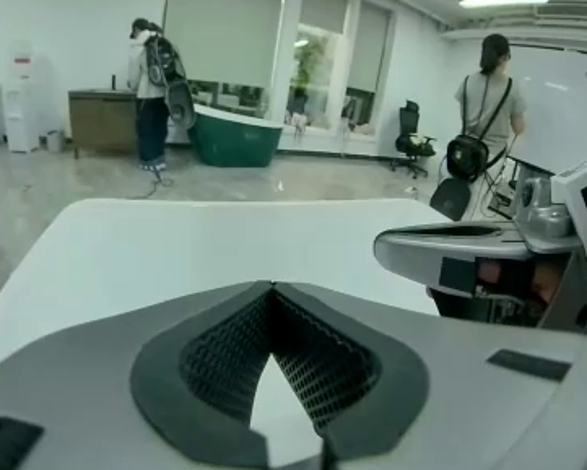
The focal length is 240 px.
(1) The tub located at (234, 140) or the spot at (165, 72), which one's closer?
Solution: the spot at (165, 72)
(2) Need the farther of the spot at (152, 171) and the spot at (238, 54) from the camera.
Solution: the spot at (238, 54)
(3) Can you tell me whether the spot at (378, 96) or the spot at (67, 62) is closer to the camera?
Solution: the spot at (67, 62)
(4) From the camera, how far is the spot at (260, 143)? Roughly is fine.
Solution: 2.6 m
